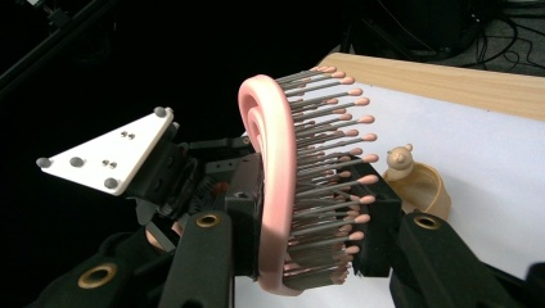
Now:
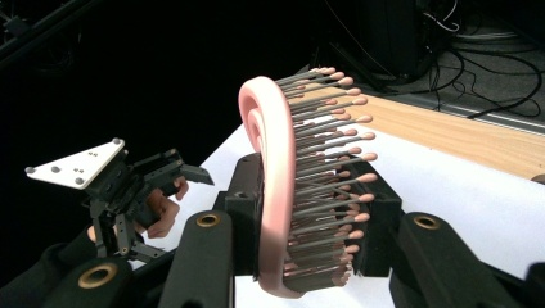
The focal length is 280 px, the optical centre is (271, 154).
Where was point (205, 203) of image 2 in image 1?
hidden
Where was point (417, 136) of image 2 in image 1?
[469, 100]
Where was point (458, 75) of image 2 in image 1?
[510, 44]
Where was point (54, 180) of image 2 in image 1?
moved
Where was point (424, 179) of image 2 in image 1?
[481, 143]
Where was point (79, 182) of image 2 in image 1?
moved
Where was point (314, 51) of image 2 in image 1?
[345, 30]
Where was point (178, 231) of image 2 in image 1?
hidden
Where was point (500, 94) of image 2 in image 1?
out of view
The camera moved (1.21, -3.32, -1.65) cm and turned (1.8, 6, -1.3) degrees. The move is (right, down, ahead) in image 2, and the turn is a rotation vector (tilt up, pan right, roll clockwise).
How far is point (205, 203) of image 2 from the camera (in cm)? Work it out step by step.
Match in image 1: hidden, so can't triangulate
Depth by eye ≈ 56.3 cm
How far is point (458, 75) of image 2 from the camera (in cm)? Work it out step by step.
Match in image 1: (510, 44)
Lens distortion: small
Corrected for the turn = (510, 44) rotated by (-1.8, -6, 1.3) degrees = (463, 67)
Disparity in y = 67 - 75 = -8 px, too small to triangulate
Depth by eye ≈ 137.2 cm
